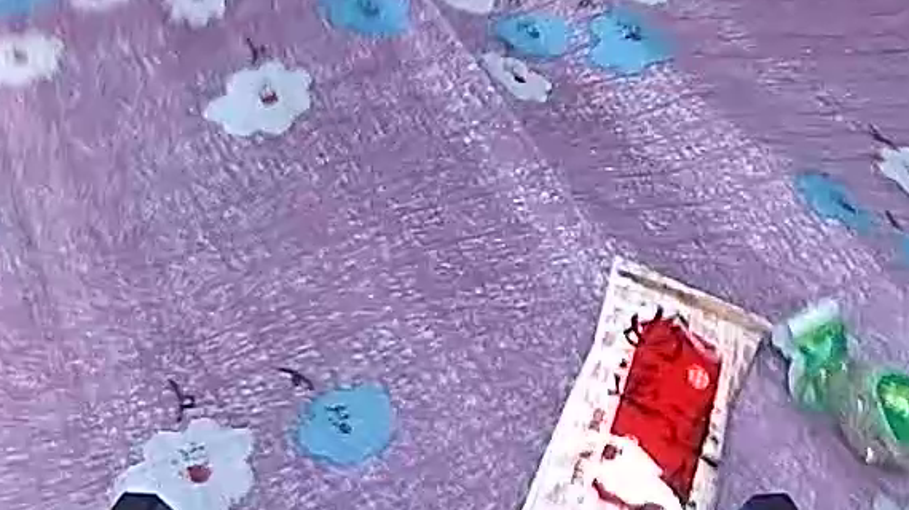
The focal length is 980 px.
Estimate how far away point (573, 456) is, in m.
0.195
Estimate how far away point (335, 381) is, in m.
0.197
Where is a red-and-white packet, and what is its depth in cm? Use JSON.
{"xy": [625, 483], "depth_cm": 19.3}
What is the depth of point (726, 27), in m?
0.294
